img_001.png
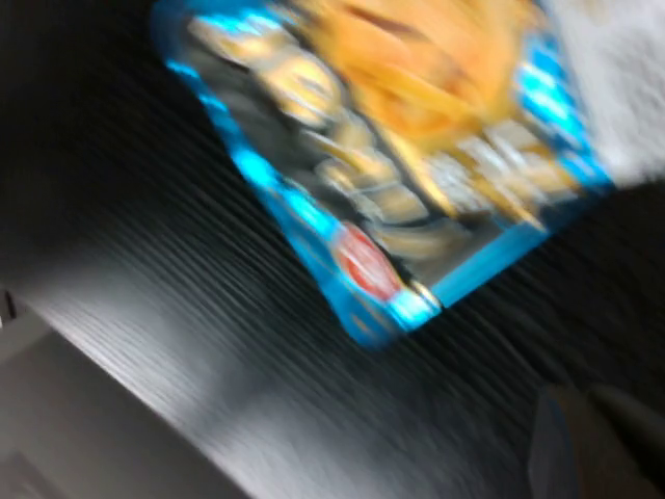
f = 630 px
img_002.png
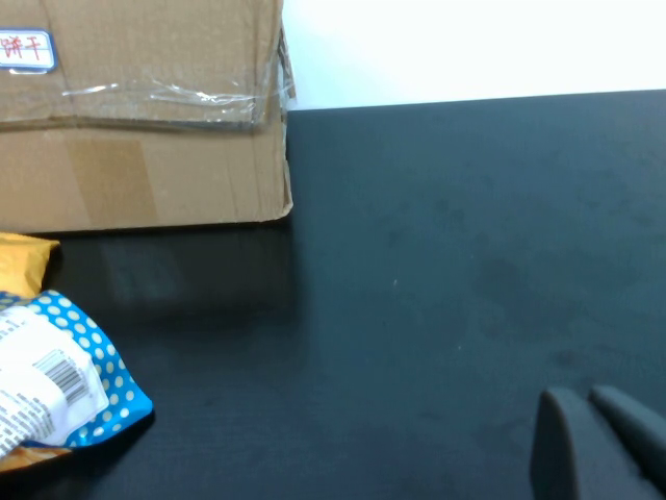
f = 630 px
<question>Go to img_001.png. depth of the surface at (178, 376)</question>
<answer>approx. 29.8 cm</answer>
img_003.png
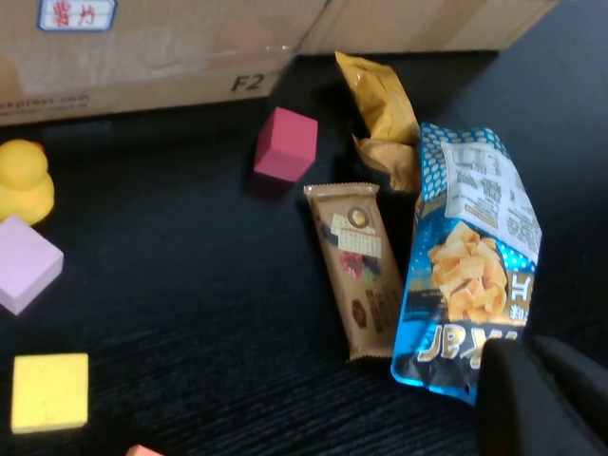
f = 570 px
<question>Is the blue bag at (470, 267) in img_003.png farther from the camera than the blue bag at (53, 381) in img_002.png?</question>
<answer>yes</answer>
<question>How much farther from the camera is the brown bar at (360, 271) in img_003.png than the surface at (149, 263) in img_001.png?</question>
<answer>12.4 cm</answer>
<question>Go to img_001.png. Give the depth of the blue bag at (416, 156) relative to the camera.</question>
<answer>approx. 25.2 cm</answer>
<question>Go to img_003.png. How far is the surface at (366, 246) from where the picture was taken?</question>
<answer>approx. 43.5 cm</answer>
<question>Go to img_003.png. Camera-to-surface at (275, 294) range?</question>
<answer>approx. 40.9 cm</answer>
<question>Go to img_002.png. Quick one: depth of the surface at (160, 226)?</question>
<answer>approx. 51.6 cm</answer>
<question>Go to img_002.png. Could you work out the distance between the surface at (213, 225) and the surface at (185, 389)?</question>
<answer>approx. 16.7 cm</answer>
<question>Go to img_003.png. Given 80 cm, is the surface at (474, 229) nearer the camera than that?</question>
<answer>yes</answer>
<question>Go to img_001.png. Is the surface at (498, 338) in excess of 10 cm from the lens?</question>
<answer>yes</answer>
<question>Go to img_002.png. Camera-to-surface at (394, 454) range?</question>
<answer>approx. 35.7 cm</answer>
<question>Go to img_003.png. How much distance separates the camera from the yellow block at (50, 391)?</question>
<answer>approx. 30.2 cm</answer>
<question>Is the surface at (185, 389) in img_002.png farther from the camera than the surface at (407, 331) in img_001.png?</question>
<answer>yes</answer>
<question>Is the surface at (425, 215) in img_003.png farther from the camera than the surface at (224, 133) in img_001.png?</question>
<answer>yes</answer>
